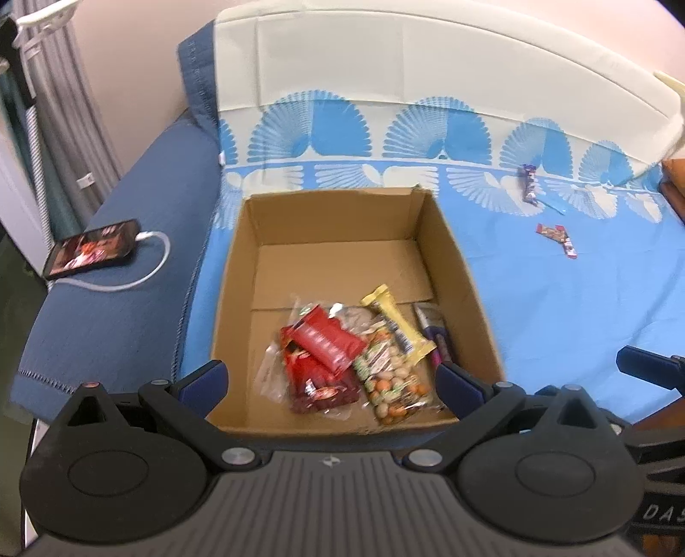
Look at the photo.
Seen from the camera, which is farther off, the surface at (x=379, y=276) or the surface at (x=290, y=472)?
A: the surface at (x=379, y=276)
B: the surface at (x=290, y=472)
-> A
how much farther is the surface at (x=488, y=136) compared to the surface at (x=323, y=190)
A: 16.0 inches
B: 3.3 inches
C: 7.3 inches
-> C
Tell me if the surface at (x=295, y=304) is beyond 40 inches from the camera.
A: No
B: Yes
-> A
Is the surface at (x=199, y=352) at less than 30 inches from the camera?
A: No
B: Yes
-> B
Depth estimate for the surface at (x=260, y=320), please.
A: 3.5 inches
B: 7.8 inches
C: 17.2 inches
-> C
Judging from the image, how far is the surface at (x=290, y=472) from the surface at (x=199, y=352)?
A: 8.1 inches
B: 3.9 inches
C: 16.8 inches
-> C
